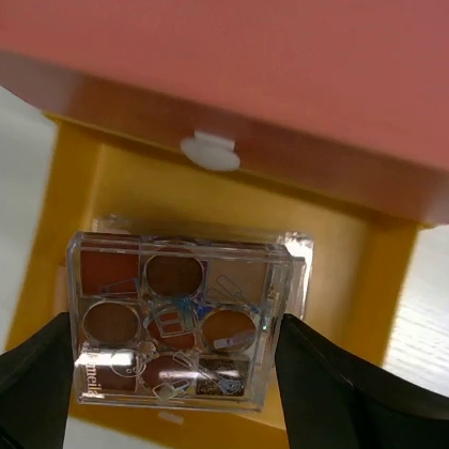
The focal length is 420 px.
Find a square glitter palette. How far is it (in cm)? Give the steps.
Location: (175, 315)
Endpoints: (71, 316), (278, 329)
Span in the image = sqrt((278 - 71)**2 + (329 - 316)**2) = 207 px
True span ~ 6.5 cm
Distance = focal length * true span / span in the image = 420 * 6.5 / 207 = 13.2 cm
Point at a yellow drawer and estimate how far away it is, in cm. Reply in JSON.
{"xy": [105, 173], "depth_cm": 26.4}
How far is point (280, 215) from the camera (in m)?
0.25
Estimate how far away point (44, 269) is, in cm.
23.2
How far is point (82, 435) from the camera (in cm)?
26.8
